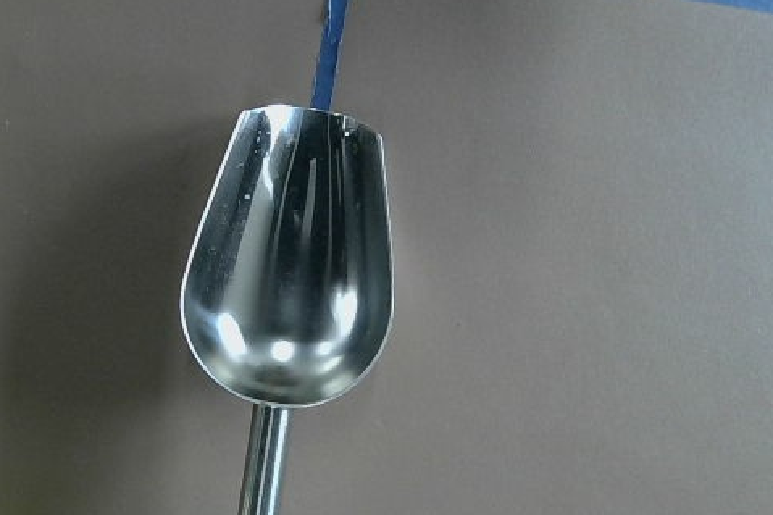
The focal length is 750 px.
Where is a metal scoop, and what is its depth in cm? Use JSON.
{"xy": [288, 281], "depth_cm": 35.5}
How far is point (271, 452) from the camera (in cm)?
33.9
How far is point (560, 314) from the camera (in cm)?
38.7
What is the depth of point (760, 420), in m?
0.389
